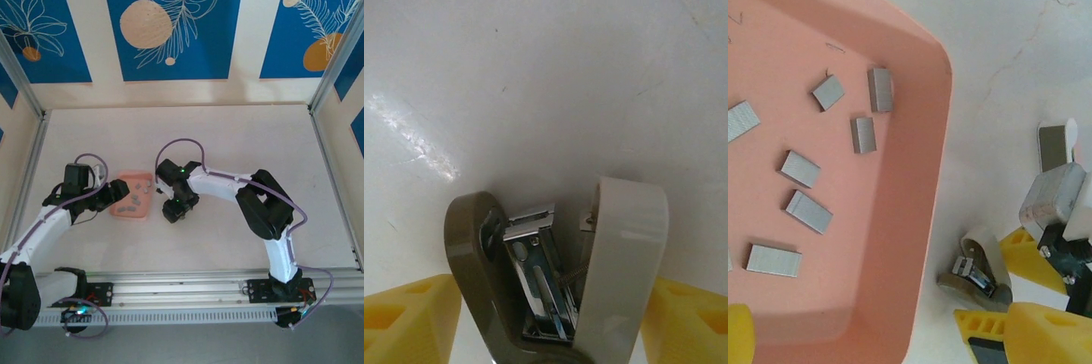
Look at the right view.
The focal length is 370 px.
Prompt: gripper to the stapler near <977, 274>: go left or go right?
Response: right

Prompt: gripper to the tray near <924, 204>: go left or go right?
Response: right

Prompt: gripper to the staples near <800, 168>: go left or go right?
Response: left

